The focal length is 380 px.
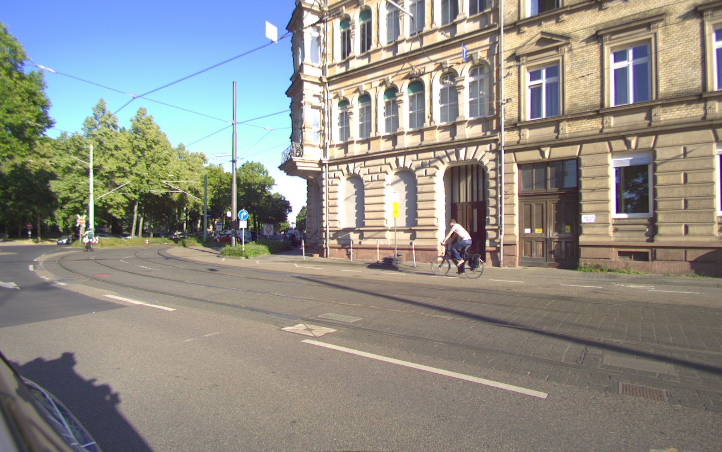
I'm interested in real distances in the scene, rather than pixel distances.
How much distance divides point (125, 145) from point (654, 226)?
51306 mm

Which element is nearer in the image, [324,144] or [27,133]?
[324,144]

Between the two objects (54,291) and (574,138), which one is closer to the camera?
(54,291)

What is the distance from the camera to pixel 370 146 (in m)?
18.3

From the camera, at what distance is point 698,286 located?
8709 mm

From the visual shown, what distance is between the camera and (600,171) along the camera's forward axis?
12748mm

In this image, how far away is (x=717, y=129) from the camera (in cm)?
1107

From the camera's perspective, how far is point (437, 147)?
16.1m

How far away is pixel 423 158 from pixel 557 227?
5.97 meters

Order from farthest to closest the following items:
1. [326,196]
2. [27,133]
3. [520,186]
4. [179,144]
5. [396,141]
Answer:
1. [179,144]
2. [27,133]
3. [326,196]
4. [396,141]
5. [520,186]

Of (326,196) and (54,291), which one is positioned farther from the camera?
(326,196)

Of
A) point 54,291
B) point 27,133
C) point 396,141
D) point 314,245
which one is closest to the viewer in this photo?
point 54,291

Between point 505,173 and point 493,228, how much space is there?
2.13 m

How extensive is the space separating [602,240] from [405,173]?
8.14m

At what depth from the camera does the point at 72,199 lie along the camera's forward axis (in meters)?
41.9

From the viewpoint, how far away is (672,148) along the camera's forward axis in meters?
11.6

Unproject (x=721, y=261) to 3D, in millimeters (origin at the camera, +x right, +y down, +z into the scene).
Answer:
(10676, 1056, 10938)

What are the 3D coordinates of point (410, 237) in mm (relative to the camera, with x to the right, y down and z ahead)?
(2466, 579, 16945)

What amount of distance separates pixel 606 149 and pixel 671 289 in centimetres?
617

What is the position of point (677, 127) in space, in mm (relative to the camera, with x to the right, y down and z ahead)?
(9945, -2907, 11568)

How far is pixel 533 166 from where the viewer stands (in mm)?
14197

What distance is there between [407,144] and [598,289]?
1017 cm

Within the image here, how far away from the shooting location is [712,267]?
434 inches
